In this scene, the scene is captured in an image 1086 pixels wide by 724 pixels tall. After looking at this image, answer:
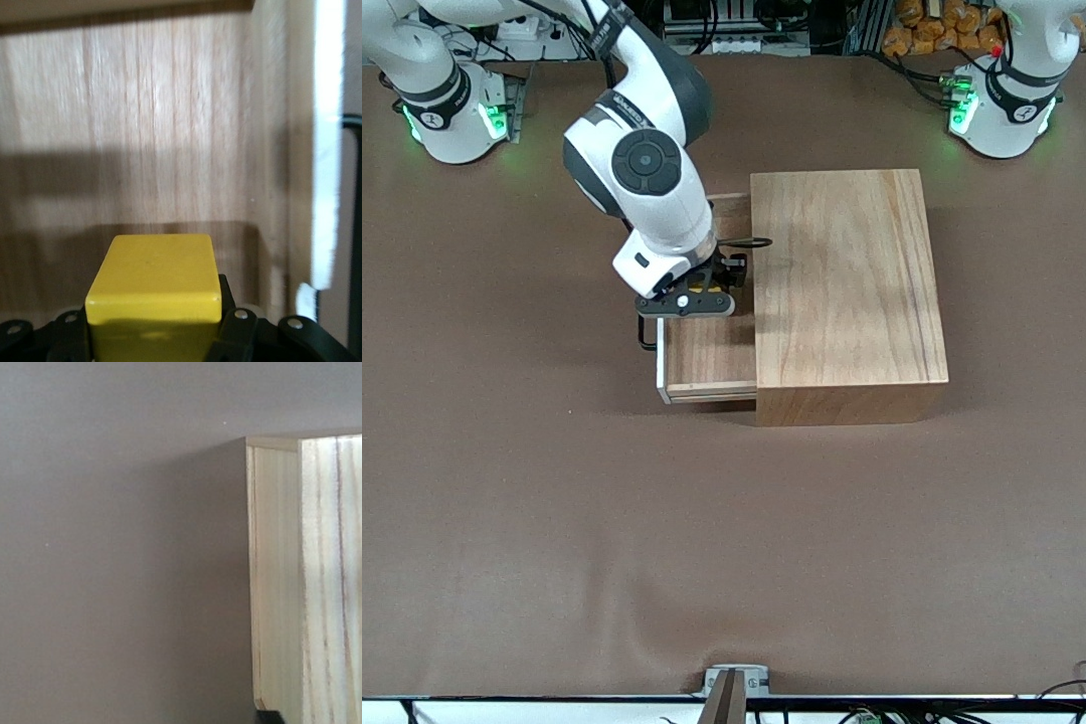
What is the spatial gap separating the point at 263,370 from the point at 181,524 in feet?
0.661

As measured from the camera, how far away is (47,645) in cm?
63.9

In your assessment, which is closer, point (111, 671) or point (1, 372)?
point (1, 372)

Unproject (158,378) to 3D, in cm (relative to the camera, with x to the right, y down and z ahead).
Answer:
(-2.7, -19.0, 58.3)

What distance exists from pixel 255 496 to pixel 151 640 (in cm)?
22.4

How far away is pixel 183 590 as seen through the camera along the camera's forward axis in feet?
2.095

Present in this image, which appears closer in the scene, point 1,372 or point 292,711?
point 292,711

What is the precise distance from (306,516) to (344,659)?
130mm

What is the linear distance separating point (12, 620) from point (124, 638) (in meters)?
0.145

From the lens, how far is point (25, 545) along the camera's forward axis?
2.003 feet

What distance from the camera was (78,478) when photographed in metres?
0.599

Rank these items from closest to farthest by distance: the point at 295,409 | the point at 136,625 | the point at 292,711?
the point at 292,711 → the point at 295,409 → the point at 136,625

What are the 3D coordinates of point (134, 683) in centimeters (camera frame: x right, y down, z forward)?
(-6.2, 18.4, 66.0)

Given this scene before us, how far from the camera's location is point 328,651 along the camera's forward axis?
0.439 m

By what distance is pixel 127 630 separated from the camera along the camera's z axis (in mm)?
644

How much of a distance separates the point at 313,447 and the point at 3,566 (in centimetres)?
40.1

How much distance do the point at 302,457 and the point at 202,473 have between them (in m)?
0.219

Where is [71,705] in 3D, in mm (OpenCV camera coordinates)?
(-147, 216, 659)

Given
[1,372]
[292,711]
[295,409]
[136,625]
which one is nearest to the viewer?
[292,711]

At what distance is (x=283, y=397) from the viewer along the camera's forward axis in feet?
1.968

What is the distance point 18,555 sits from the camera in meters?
0.613

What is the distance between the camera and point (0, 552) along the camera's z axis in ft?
2.001
